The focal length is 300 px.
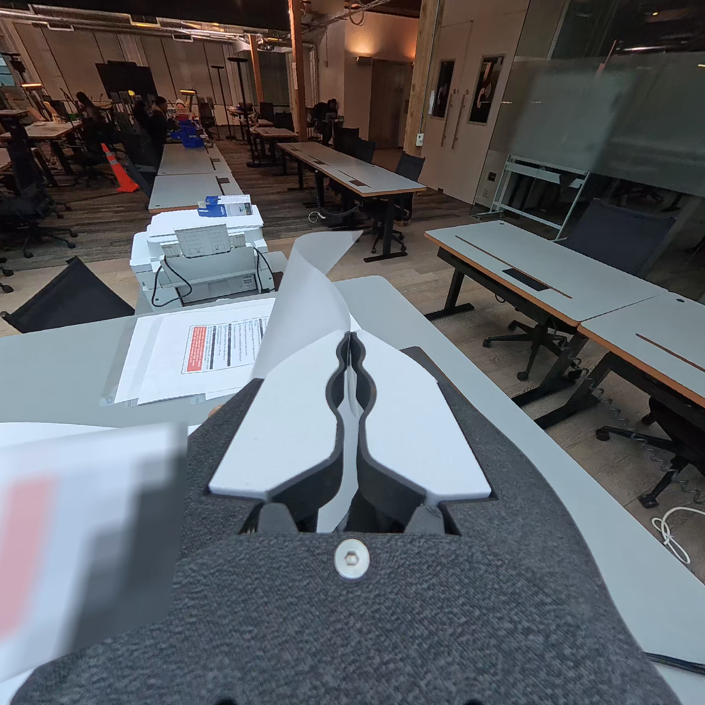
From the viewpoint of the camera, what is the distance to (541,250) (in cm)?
196.6

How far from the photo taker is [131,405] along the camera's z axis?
41.3 cm

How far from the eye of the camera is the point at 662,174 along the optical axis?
286.5cm

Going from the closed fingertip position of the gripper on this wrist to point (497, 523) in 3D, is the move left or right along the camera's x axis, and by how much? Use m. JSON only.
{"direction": "right", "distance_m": 0.030}

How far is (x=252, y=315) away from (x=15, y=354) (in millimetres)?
370

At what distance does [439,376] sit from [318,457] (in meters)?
0.437

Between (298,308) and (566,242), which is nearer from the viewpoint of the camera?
(298,308)

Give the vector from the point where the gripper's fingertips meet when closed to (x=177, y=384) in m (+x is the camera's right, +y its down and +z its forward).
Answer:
(-0.262, 0.056, 0.299)

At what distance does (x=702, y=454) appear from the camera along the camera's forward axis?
49.80 inches

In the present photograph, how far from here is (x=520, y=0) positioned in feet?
12.831

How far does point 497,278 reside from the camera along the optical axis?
1684mm

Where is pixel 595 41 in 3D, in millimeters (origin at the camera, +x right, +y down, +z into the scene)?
(2477, -3169, 3012)

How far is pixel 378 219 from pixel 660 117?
2755mm

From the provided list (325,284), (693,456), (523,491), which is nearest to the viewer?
(523,491)

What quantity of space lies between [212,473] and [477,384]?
46.6 cm

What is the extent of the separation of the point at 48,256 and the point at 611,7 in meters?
6.351

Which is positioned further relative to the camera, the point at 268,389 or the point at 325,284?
the point at 325,284

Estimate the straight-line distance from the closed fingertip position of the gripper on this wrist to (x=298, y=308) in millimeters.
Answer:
34

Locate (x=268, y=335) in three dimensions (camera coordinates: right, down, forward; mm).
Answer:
(-46, -9, 163)

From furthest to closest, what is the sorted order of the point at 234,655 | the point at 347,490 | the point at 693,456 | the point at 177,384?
the point at 693,456
the point at 177,384
the point at 347,490
the point at 234,655

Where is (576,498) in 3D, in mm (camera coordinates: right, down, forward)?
(258, 168, 341)

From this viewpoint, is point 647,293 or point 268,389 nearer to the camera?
point 268,389

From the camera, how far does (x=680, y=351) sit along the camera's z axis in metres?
1.218

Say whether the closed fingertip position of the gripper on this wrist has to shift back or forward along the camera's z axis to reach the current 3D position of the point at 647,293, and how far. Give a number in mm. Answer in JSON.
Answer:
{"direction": "forward", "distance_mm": 1428}

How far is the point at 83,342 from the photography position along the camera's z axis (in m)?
0.504

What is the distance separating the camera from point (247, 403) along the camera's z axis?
0.086 metres

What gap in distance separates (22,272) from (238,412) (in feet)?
14.949
